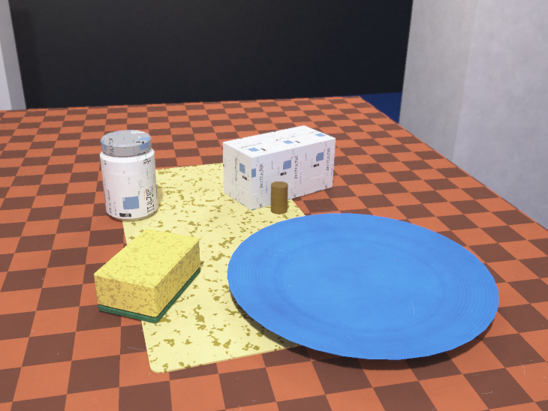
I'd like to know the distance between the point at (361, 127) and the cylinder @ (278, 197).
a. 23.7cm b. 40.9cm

b

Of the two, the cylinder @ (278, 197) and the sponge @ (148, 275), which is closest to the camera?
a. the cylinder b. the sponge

b

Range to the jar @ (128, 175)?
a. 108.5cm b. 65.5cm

b

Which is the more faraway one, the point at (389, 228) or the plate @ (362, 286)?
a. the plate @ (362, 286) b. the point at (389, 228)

b

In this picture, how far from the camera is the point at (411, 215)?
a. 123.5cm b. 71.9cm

b

